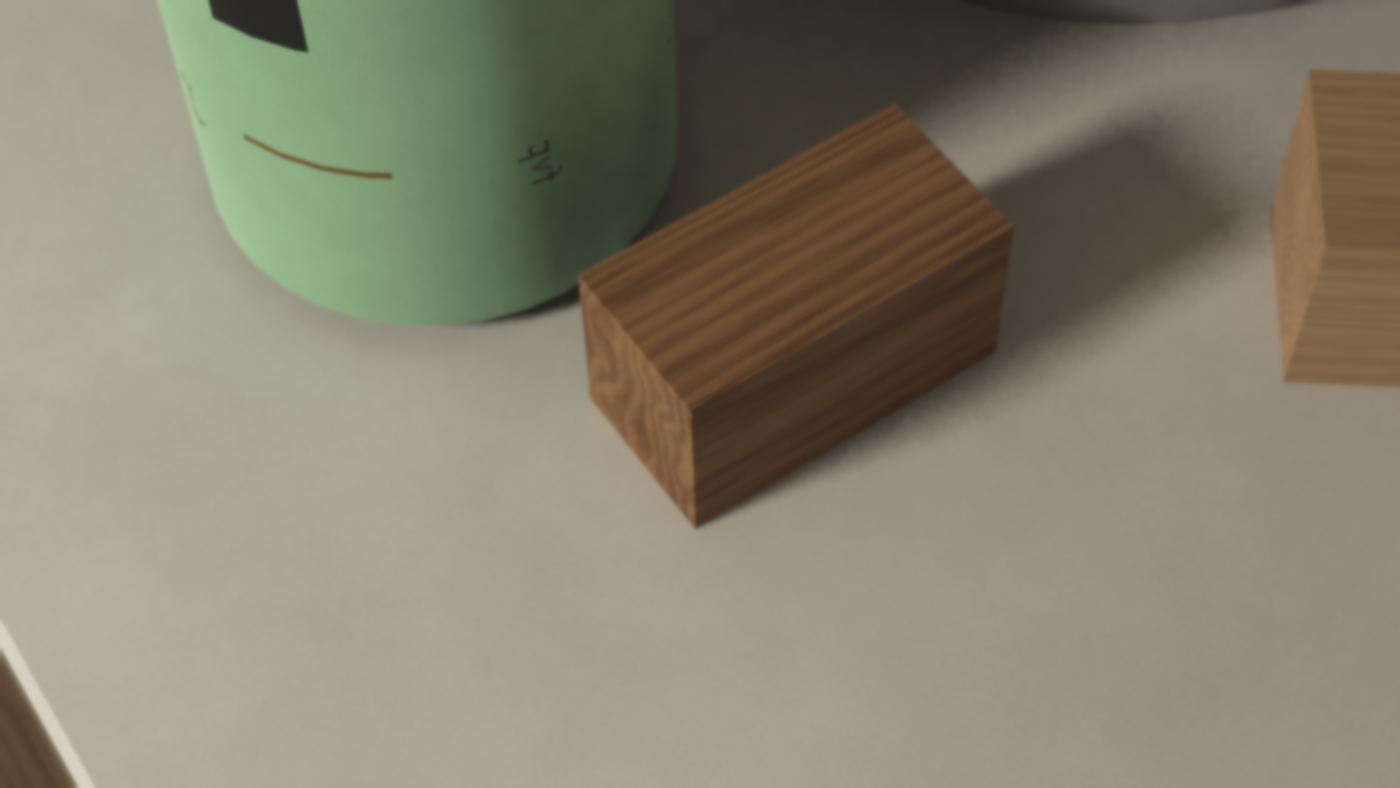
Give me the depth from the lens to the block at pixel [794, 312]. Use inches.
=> 15.6
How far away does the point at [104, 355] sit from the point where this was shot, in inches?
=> 17.3
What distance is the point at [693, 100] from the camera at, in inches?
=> 18.5
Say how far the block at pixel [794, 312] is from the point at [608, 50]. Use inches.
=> 2.1
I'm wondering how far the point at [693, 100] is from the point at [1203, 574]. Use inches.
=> 5.4
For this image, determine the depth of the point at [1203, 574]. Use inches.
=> 16.1
